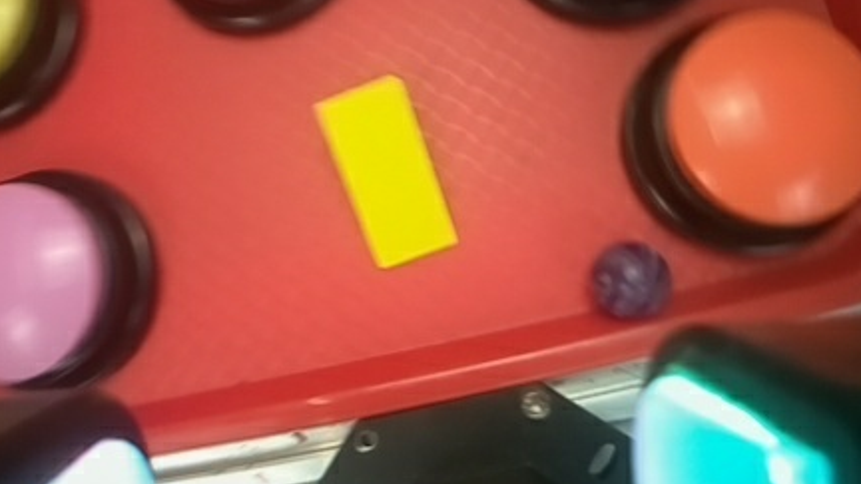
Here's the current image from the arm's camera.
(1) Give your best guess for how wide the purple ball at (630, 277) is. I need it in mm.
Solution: 26 mm or so.
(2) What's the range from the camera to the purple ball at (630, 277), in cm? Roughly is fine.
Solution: 21 cm, roughly.
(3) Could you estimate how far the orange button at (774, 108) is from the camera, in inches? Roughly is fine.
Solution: The depth is 8 in.
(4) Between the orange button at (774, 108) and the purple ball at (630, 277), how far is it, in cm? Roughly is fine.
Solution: ~7 cm
